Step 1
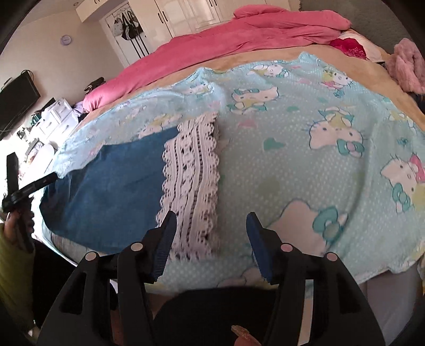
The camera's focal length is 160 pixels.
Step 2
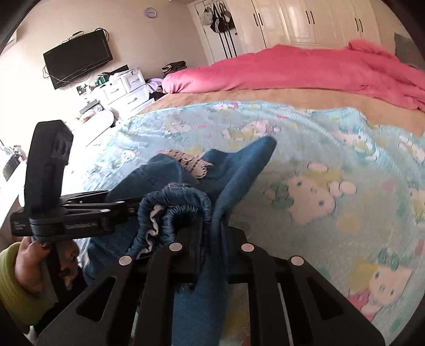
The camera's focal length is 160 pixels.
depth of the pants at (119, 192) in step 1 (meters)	0.217
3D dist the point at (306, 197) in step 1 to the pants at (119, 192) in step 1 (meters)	0.241
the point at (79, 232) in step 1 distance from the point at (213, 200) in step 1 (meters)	0.258
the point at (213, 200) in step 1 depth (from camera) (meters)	0.146
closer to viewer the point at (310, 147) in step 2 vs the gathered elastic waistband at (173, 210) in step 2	gathered elastic waistband at (173, 210) in step 2
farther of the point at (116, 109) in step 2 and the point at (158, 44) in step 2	point at (158, 44) in step 2
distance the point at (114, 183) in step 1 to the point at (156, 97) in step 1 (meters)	0.344
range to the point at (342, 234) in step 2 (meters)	0.131
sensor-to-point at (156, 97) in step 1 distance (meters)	0.458
